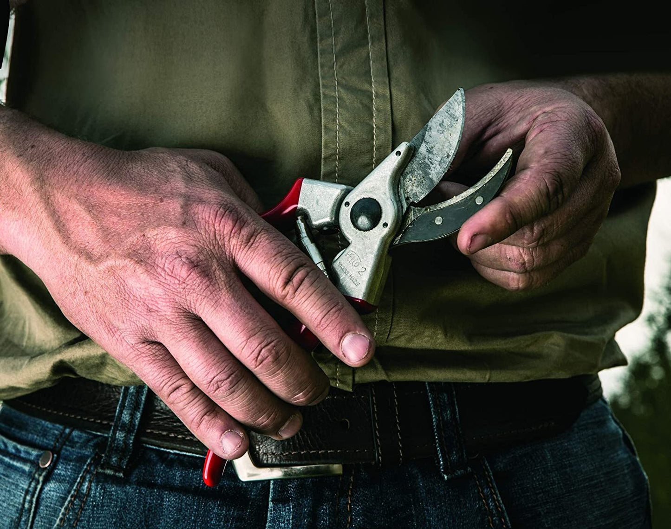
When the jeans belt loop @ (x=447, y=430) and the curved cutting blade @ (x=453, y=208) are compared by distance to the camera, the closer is the curved cutting blade.
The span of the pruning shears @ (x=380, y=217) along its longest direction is 21.7 cm.
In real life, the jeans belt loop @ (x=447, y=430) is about 5.0 cm long.
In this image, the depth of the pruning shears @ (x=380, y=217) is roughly 39.9 cm.
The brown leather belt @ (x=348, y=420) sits 44.6 cm from the camera.
